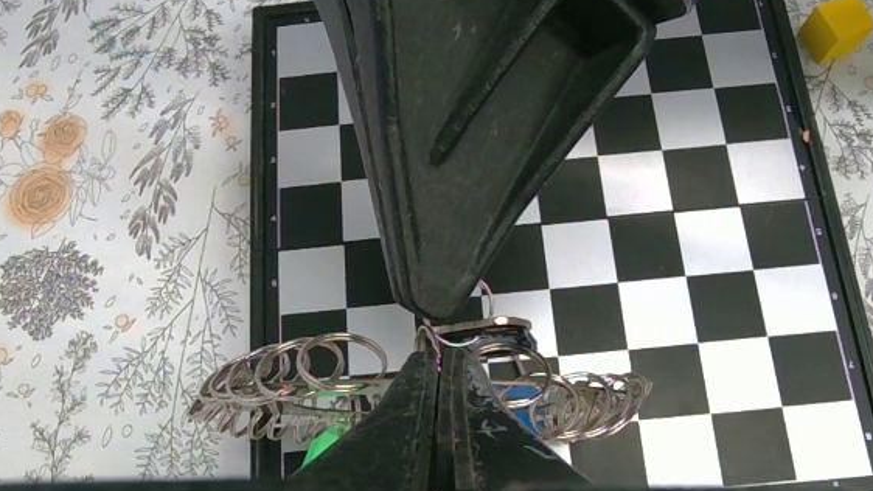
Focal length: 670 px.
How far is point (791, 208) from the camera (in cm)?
35.5
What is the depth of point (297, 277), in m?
0.358
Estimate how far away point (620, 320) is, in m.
0.343
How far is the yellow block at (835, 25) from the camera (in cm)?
39.3
